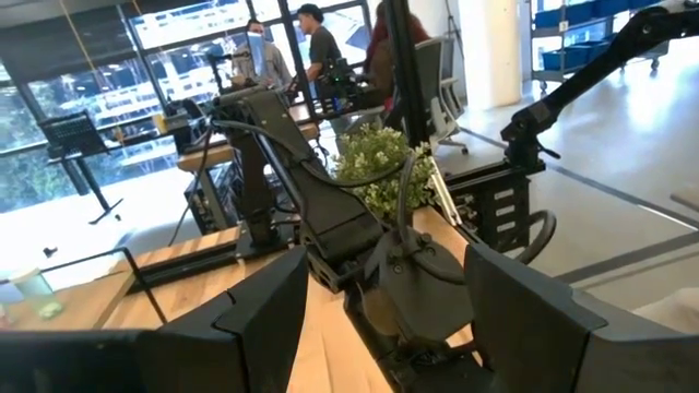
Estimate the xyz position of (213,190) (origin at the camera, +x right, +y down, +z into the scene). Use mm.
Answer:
(-824, -56, 2083)

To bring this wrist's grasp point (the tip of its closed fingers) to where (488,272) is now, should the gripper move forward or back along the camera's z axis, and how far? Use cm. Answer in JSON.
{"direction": "back", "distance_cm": 2.1}

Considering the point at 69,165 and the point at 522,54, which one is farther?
the point at 522,54

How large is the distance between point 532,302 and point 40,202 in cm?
491.3

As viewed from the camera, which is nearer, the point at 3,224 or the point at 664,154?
the point at 664,154

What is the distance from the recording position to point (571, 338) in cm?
6.1

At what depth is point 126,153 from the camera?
367.6 centimetres

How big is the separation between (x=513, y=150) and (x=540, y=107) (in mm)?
106

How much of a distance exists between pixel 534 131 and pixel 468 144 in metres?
3.049

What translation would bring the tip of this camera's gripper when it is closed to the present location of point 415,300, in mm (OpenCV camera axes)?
(30, 46, 120)

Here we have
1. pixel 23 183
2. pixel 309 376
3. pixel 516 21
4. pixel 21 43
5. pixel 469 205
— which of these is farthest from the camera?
pixel 516 21

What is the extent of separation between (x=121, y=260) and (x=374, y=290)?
462 millimetres

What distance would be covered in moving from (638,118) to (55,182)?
19.377ft

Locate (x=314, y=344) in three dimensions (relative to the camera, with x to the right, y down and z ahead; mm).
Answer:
(-53, 197, 480)

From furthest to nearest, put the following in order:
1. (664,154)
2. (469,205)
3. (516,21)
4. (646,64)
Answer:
(646,64) → (516,21) → (664,154) → (469,205)

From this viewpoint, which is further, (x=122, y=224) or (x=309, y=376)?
(x=122, y=224)

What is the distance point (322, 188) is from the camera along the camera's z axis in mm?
346

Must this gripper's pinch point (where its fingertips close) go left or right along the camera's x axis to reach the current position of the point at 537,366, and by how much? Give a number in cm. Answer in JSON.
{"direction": "right", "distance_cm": 2.7}

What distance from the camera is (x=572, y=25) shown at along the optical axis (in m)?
3.985

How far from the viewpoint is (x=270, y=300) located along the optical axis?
7.2 cm

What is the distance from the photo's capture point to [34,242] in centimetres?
341.2

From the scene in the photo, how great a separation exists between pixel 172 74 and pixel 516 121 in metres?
3.710

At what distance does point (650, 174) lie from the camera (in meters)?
2.378

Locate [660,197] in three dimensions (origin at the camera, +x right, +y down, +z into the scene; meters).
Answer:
(1.856, -0.018, 2.113)

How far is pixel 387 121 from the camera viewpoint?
68.9cm

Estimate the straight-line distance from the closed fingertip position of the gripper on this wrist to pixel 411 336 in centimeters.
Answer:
13.7

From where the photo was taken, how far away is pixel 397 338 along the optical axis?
0.910ft
